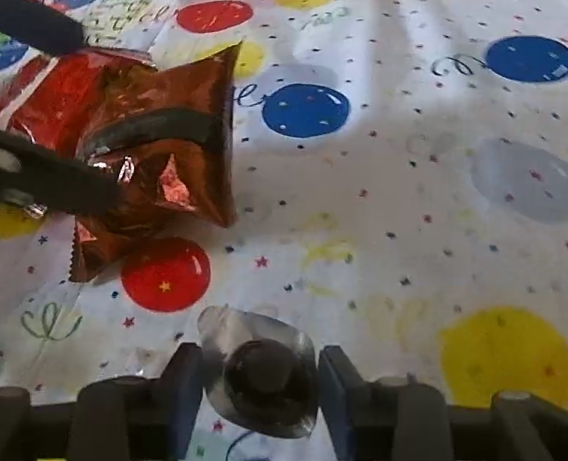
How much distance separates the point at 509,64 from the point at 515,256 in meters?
0.124

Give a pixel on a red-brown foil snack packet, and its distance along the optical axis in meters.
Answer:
[168,144], 0.202 meters

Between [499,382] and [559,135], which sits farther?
[559,135]

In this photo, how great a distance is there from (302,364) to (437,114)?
0.534ft

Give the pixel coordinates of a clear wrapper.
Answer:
(265, 383)

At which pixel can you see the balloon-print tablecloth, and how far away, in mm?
[423, 91], 270 mm

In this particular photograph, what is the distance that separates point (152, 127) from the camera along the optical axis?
0.683 feet

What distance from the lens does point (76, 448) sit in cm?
7.0

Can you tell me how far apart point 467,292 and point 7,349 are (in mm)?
192

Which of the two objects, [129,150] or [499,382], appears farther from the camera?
[129,150]

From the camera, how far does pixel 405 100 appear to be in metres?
0.268

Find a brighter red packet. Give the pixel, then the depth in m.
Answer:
(48, 91), 0.283 m

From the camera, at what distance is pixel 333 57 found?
0.977 feet

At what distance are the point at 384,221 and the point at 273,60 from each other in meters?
0.131

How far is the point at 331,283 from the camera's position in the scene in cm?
21.3

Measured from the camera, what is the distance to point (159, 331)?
0.214 m

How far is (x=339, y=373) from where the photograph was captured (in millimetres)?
115

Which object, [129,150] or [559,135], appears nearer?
[129,150]

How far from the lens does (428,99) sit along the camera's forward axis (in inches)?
10.45

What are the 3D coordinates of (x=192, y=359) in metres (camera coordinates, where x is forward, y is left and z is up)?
(0.126, 0.021, -0.030)

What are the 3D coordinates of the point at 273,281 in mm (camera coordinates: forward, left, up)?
(219, 4, -20)
